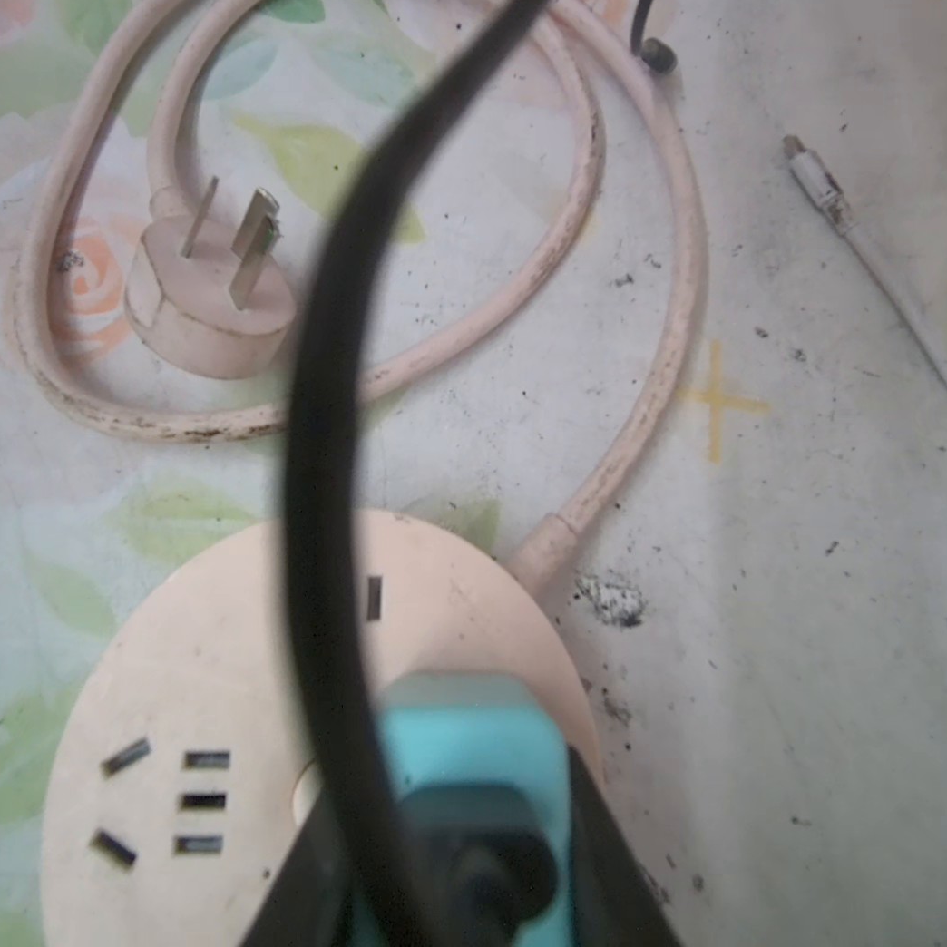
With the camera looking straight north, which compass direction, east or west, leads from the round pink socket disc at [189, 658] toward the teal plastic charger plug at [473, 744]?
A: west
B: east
B
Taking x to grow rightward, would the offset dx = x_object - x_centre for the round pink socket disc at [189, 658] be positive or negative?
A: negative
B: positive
A
